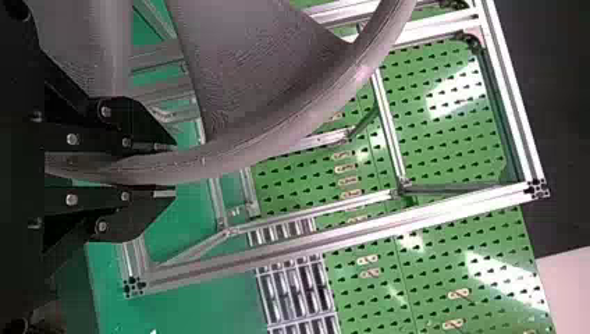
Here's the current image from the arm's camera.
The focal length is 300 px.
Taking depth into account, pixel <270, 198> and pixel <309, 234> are 0.836m apart.
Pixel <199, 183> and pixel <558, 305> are 1.474m apart.
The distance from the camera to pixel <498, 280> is 1.118m.
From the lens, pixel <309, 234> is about 0.304m away.
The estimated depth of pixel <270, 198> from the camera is 1.132m.
